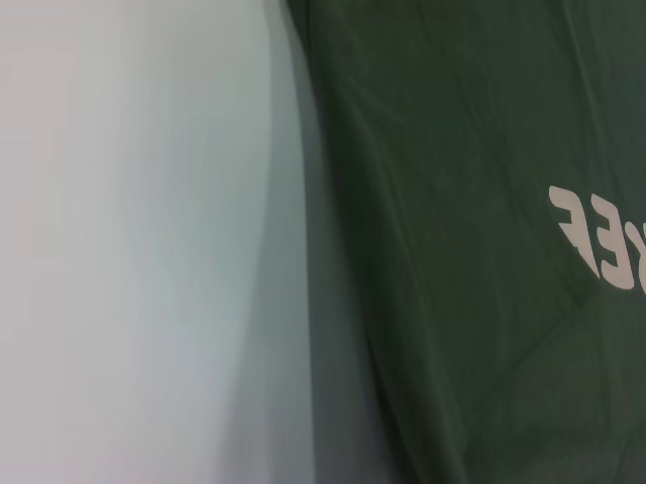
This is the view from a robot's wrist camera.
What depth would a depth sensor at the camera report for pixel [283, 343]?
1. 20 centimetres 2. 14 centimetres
1
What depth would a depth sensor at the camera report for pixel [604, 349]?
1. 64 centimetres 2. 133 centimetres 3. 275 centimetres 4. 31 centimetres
4
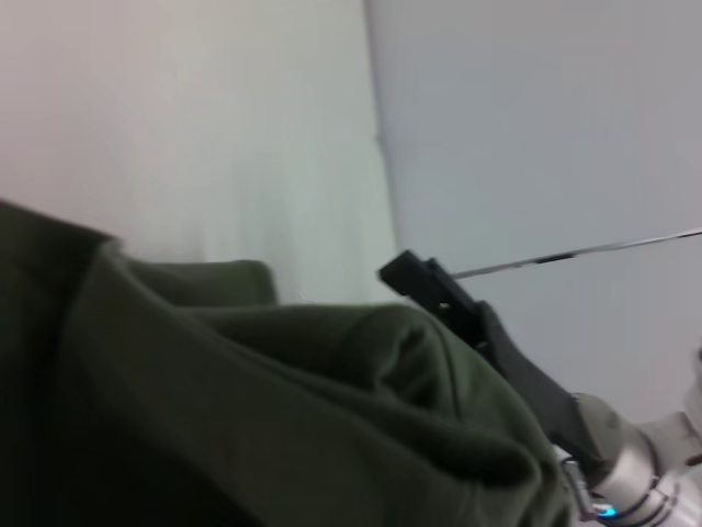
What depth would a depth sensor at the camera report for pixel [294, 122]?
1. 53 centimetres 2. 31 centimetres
1
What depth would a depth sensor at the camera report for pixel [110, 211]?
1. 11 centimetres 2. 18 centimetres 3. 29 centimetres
3
